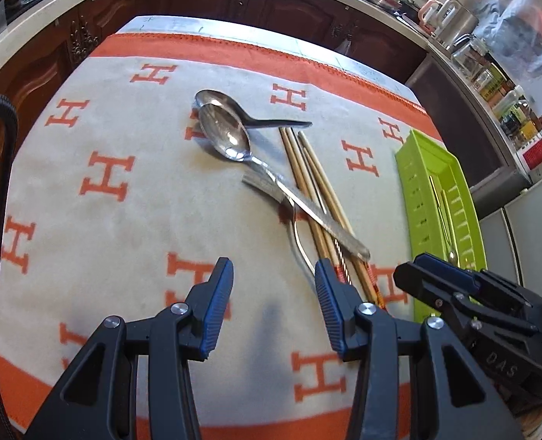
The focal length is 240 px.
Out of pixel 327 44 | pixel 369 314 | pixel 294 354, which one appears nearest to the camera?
pixel 369 314

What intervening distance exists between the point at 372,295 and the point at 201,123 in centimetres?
21.5

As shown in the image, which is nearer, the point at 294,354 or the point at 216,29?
the point at 294,354

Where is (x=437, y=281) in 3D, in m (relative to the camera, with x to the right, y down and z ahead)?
(0.101, 0.040, 0.115)

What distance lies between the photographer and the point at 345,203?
227mm

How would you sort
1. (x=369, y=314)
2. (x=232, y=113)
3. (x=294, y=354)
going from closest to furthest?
(x=369, y=314)
(x=294, y=354)
(x=232, y=113)

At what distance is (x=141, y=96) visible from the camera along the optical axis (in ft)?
0.669

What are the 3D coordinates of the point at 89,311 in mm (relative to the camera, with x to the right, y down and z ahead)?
(-129, 69, 122)

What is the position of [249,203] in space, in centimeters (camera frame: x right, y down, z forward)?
(-1.8, -1.4, 19.6)

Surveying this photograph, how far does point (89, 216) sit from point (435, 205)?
1.056ft

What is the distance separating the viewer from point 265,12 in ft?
1.863

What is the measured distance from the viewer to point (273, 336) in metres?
0.159

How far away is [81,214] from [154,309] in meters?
0.096

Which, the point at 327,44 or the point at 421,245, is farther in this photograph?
the point at 327,44

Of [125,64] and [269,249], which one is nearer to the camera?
[269,249]

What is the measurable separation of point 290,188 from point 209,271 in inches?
3.87

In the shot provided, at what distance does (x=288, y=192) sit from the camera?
0.666ft

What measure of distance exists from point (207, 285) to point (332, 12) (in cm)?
91.2

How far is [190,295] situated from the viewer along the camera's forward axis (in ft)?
0.307

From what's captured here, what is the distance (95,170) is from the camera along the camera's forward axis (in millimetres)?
161

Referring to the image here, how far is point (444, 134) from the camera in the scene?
64.1cm

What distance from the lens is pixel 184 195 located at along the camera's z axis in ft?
0.592

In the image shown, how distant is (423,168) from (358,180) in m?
0.083
